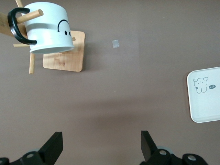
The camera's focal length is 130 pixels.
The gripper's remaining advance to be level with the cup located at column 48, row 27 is 11 cm.
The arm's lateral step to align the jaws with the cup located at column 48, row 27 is 11 cm left.
